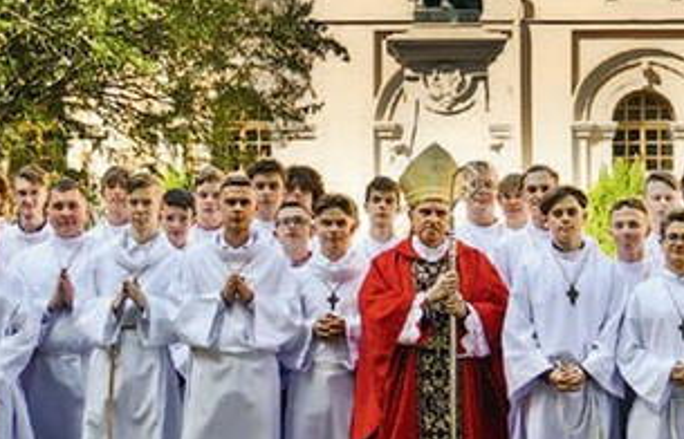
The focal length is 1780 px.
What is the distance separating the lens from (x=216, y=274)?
32.0 feet

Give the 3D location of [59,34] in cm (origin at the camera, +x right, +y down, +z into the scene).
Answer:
(-337, -222, 2162)

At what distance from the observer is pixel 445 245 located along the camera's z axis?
949 centimetres

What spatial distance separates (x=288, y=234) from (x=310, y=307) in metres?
0.44

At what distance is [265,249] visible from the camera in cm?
979

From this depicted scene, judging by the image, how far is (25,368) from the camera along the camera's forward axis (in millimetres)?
10523

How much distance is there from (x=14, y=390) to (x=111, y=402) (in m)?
0.53

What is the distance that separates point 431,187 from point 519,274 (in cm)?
65

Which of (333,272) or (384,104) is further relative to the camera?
(384,104)

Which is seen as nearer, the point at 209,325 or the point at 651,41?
the point at 209,325

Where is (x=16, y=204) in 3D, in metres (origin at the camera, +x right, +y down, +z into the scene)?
(-2.20, -0.10, 12.31)

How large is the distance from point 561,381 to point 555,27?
921 inches

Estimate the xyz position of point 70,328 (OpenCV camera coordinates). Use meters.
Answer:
(-1.59, 0.64, 10.64)

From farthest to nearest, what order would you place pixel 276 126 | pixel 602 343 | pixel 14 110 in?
pixel 276 126 → pixel 14 110 → pixel 602 343

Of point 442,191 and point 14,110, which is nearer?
point 442,191

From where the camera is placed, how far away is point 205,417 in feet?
31.8

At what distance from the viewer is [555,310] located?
9.25 m

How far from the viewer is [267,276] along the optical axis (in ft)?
31.8

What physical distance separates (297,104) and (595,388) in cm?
2245

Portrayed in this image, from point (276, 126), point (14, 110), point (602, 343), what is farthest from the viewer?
point (276, 126)

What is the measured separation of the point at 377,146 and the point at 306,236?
71.7 ft

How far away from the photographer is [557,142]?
31685 millimetres

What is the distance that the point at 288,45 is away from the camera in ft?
88.4
